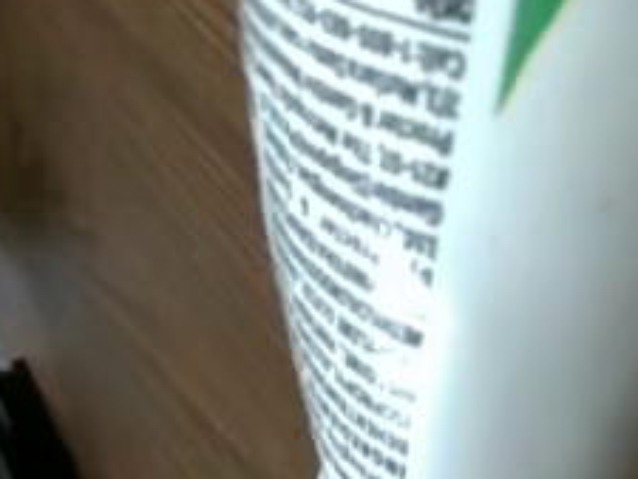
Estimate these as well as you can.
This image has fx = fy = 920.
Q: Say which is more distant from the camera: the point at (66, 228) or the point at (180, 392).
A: point at (66, 228)
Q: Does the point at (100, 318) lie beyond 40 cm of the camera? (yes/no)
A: no
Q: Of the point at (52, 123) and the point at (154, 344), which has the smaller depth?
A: point at (154, 344)
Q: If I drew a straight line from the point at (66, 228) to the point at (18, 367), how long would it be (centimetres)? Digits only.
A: 23.4
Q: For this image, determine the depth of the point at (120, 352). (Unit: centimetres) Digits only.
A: 33.2
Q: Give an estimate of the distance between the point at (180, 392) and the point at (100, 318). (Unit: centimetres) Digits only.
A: 8.0
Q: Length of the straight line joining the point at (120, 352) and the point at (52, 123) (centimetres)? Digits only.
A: 8.2
